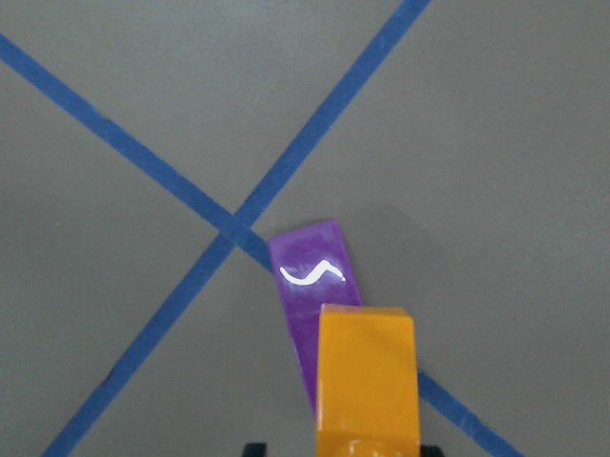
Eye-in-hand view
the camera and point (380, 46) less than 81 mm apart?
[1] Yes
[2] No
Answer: [2]
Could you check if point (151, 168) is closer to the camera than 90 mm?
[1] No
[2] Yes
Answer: [1]
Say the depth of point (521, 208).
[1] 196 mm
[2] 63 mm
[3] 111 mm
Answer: [1]
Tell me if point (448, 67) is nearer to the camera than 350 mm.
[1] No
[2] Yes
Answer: [2]
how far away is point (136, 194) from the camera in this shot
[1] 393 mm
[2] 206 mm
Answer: [2]
